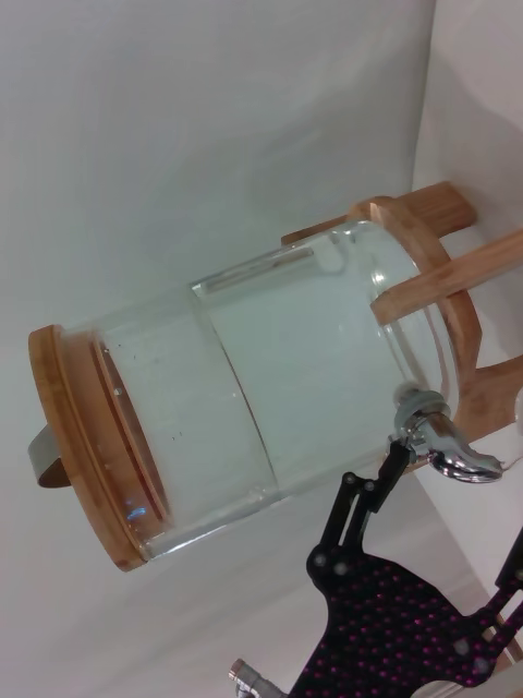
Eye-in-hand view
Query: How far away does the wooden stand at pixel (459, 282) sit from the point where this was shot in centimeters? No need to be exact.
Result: The wooden stand at pixel (459, 282) sits about 37 centimetres away.
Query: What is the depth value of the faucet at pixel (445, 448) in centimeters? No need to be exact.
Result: The faucet at pixel (445, 448) sits about 38 centimetres away.
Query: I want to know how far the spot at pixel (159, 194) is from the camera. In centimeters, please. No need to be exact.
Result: Close to 50 centimetres.
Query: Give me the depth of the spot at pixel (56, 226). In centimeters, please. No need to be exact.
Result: I'd say 49 centimetres.
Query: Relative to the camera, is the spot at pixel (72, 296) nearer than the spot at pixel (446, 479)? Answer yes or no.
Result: Yes
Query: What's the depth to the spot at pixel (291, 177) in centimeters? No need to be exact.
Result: Close to 54 centimetres.
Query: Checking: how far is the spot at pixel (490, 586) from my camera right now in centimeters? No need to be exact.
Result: 84 centimetres from the camera.
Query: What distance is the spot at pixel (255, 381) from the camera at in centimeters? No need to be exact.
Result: 38 centimetres from the camera.
